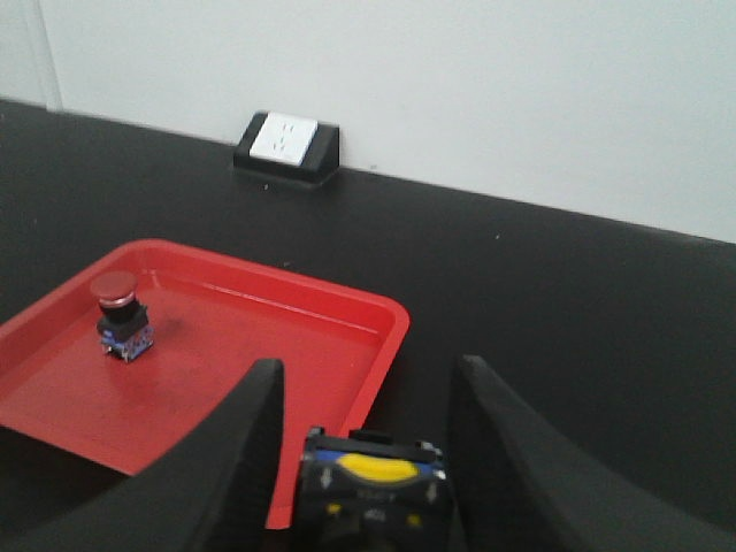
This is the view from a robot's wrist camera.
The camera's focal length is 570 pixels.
Pushing the red tray located at column 223, row 313 rightward: does that bring it nearer the image centre?
[a] yes [b] no
Answer: a
Which way should the red tray located at column 223, row 313 be pushed to move it toward the nearest side edge of the photo, right or left?
[a] left [b] right
Answer: a
